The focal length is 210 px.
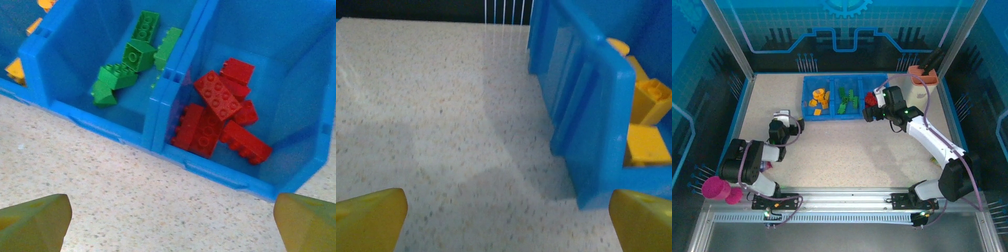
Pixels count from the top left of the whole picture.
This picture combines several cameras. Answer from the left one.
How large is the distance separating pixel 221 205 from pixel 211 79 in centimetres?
16.3

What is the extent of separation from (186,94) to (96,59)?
16.0 cm

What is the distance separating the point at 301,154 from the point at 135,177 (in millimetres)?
196

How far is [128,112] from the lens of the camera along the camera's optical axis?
0.31 meters

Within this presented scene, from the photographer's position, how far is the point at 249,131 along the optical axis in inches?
11.57

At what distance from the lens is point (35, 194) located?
0.27 m

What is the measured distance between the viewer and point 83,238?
255 millimetres

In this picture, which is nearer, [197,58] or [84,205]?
[197,58]

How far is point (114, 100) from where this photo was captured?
302 millimetres

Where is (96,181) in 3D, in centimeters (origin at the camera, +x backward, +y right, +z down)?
(-27.8, -9.8, 7.2)

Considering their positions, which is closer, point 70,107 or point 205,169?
point 205,169

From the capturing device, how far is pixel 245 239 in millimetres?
251

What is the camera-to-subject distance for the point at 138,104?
1.020ft

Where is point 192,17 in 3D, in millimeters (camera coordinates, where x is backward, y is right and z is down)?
(-225, 26, -122)

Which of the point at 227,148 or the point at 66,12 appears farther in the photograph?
the point at 227,148

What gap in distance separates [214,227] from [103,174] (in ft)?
0.53

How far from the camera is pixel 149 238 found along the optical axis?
254 mm

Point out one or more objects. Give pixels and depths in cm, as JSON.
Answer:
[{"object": "red legos", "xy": [220, 115], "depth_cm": 25.7}]
